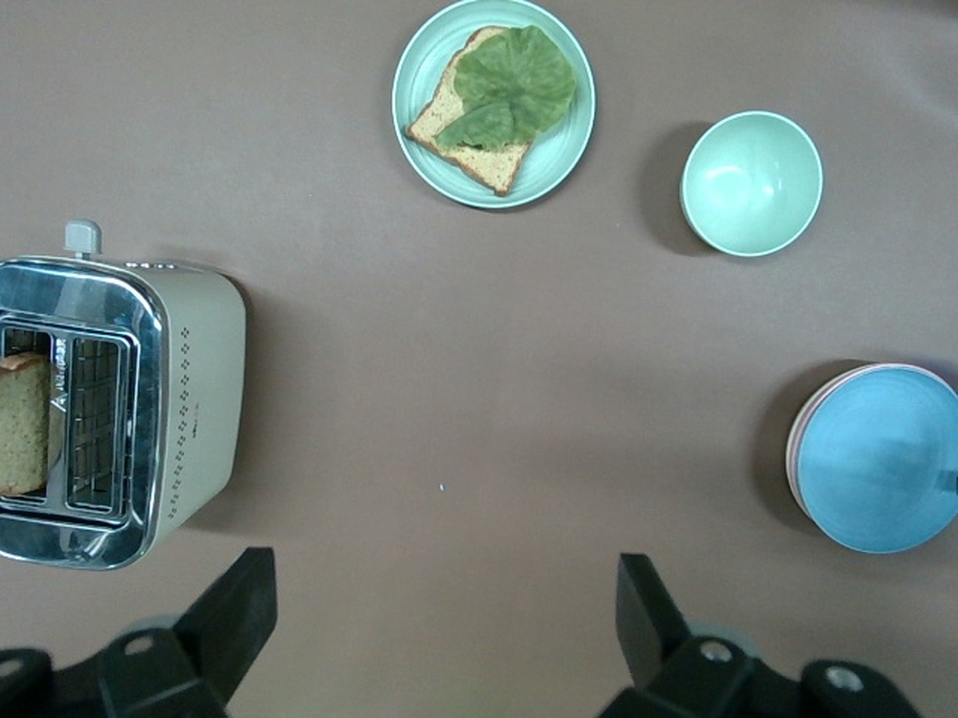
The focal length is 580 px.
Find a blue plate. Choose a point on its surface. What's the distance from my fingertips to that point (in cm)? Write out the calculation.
Where the fingertips would meet: pixel (447, 584), depth ≈ 16.4 cm
Blue plate: pixel (883, 465), depth ≈ 62.7 cm
Forward = object depth - fingertip depth = 62.7 - 16.4 = 46.3 cm
Right of the fingertips ≈ 44.7 cm
Down from the fingertips ≈ 4.7 cm
Distance = sqrt(forward^2 + right^2 + down^2) = sqrt(46.3^2 + 44.7^2 + 4.7^2) = 64.5 cm
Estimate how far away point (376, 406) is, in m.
0.63
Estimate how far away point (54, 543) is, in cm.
47.0
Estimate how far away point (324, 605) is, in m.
0.66
